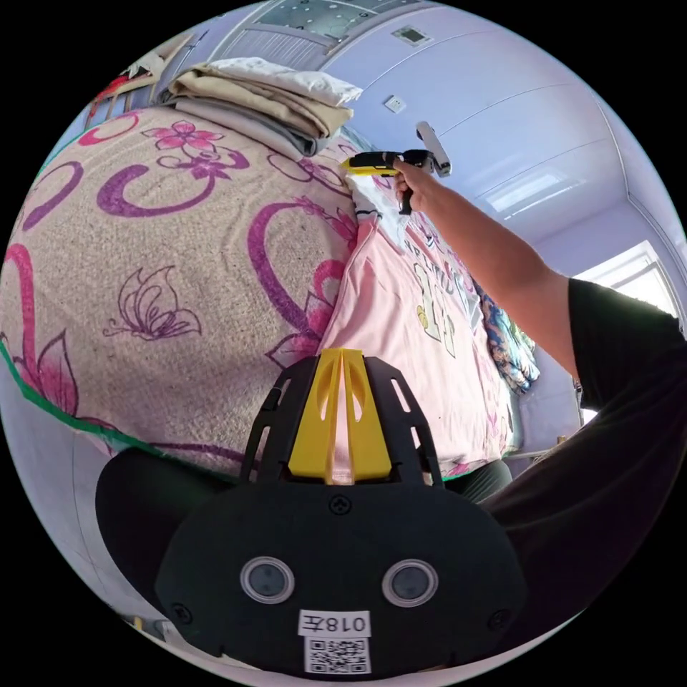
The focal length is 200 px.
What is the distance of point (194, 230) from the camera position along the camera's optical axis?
0.139m

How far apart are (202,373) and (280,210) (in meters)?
0.237

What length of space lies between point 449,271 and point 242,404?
87.6 centimetres

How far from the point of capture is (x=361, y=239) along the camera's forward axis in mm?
336

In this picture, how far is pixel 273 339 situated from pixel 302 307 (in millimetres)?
52

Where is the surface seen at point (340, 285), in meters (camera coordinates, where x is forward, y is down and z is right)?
(0.266, -0.089, -0.009)

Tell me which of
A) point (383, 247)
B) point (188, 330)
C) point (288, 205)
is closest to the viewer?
point (188, 330)

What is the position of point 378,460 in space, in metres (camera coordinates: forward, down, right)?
(0.064, 0.039, 0.011)

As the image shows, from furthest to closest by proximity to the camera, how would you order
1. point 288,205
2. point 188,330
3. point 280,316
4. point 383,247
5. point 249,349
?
point 383,247 → point 288,205 → point 280,316 → point 249,349 → point 188,330

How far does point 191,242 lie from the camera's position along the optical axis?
0.135 metres

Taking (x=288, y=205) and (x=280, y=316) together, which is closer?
(x=280, y=316)

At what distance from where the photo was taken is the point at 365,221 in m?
0.368

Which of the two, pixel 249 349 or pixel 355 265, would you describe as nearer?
pixel 249 349

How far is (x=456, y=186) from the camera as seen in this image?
1.183m

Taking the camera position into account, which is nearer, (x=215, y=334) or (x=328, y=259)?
(x=215, y=334)

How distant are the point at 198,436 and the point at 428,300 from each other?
0.526 meters

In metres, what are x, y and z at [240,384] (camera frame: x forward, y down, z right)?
(0.149, 0.028, -0.086)

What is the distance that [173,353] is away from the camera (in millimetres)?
116

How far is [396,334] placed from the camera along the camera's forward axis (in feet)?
1.055

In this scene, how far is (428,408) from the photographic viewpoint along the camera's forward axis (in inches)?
12.65

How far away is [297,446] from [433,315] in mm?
494

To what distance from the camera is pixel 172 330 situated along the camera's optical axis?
117 mm

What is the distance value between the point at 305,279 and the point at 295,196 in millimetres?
180
